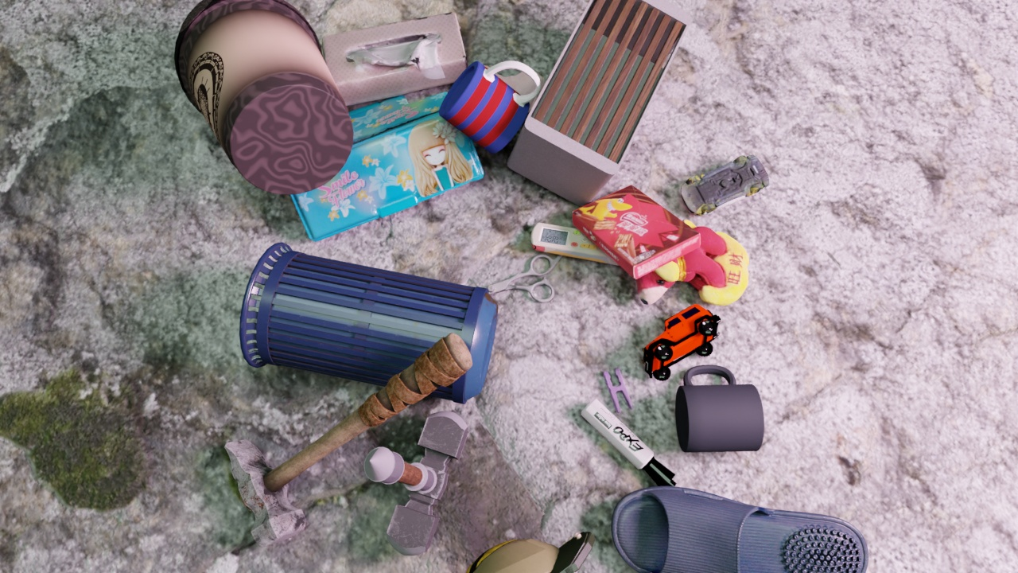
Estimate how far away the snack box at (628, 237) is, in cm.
84.0
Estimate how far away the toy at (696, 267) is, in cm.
84.5
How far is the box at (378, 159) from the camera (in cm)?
89.6
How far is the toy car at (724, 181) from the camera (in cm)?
88.6
